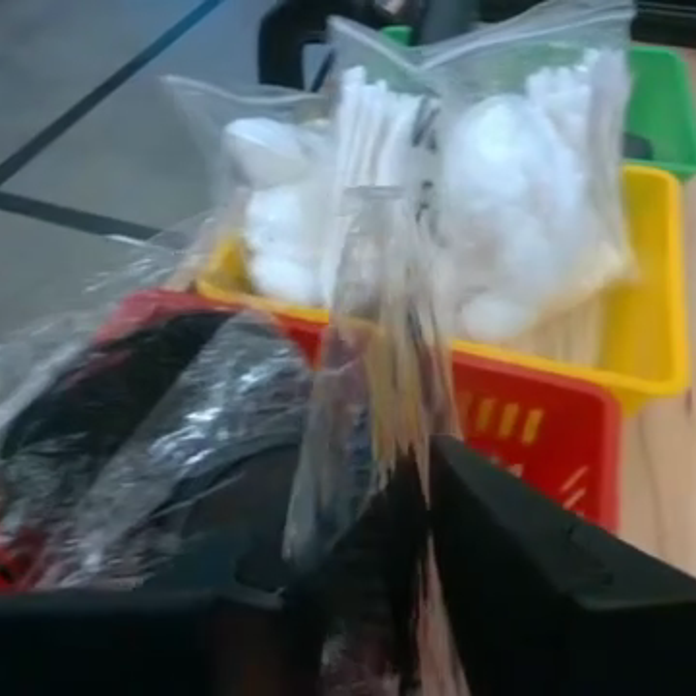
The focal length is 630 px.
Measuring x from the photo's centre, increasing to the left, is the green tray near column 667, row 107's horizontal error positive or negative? negative
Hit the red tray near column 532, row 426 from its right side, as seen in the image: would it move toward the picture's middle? yes
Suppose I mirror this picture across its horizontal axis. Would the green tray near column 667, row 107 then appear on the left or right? right
